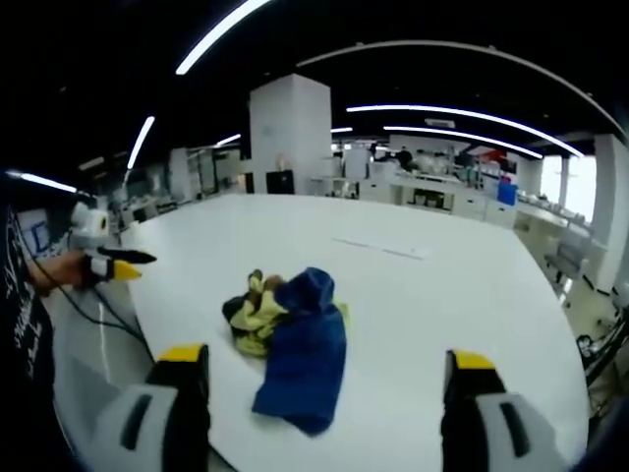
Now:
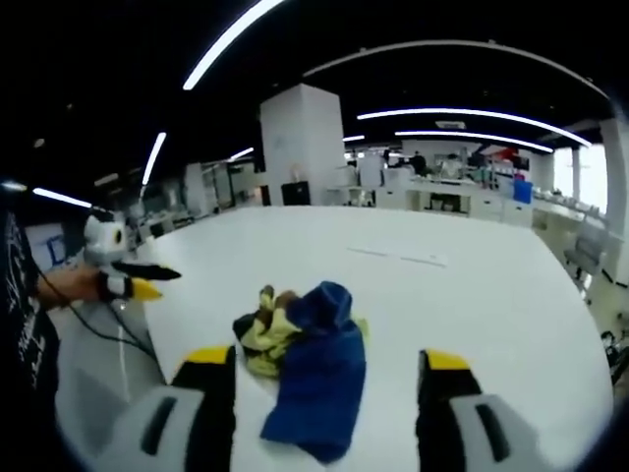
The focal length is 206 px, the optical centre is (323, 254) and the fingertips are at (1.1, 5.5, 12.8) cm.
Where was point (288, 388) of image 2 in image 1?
[275, 366]
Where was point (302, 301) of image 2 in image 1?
[288, 285]
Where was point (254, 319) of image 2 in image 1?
[243, 300]
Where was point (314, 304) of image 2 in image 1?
[299, 288]
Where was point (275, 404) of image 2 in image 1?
[263, 381]
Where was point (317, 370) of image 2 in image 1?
[302, 349]
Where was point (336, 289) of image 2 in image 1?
[321, 275]
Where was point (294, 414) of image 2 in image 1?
[281, 390]
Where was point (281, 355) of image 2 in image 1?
[269, 335]
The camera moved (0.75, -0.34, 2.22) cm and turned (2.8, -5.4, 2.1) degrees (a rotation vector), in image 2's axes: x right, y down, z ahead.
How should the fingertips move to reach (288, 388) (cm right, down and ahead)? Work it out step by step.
Same point in image 1: (275, 366)
Lens distortion: large, but it has little effect on this depth
With the camera's turn undone = (275, 366) rotated by (-2.8, 5.4, -2.1) degrees = (298, 379)
Shift in x = 298 - 288 = 10 px
Pixels from centre = 298 - 323 = -25 px
Depth = (focal length × move right - pixels from centre × move ahead) / shift = (206 × 0.75 - (-25) × 2.22) / 10 = (154.5 - (-55.5)) / 10 = 210 / 10 = 21.0 cm
Right of the camera ≈ -4.3 cm
Down from the camera ≈ 16.4 cm
From the fingertips = (right, down, depth) - fingertips = (-4.3, 16.4, 21.0) - (1.1, 5.5, 12.8) = (-5.4, 10.9, 8.2) cm
Between the fingers? no
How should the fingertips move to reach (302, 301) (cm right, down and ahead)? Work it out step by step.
Same point in image 1: (288, 285)
Lens distortion: small
With the camera's turn undone = (288, 285) rotated by (-2.8, 5.4, -2.1) degrees = (309, 296)
Shift in x = 309 - 302 = 7 px, too small to triangulate
Depth by eye ≈ 26.8 cm
Right of the camera ≈ -2.8 cm
Down from the camera ≈ 6.3 cm
From the fingertips = (right, down, depth) - fingertips = (-2.8, 6.3, 26.8) - (1.1, 5.5, 12.8) = (-3.9, 0.8, 14.0) cm
Between the fingers? no
